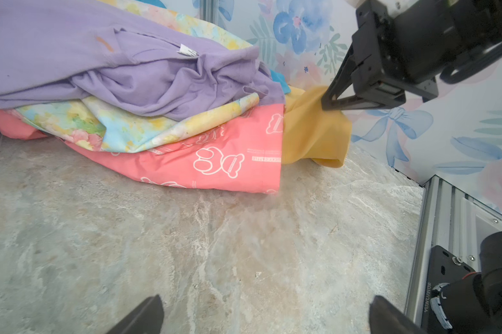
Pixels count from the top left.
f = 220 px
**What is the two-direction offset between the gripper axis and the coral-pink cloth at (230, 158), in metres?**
0.047 m to the left; 0.022 m down

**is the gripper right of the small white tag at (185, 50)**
Yes

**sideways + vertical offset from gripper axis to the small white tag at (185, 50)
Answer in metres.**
0.115 m to the left; 0.111 m up

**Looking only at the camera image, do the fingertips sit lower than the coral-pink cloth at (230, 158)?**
Yes

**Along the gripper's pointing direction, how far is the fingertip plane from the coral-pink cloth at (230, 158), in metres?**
0.236 m

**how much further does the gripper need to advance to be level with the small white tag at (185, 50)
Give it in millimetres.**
313 mm

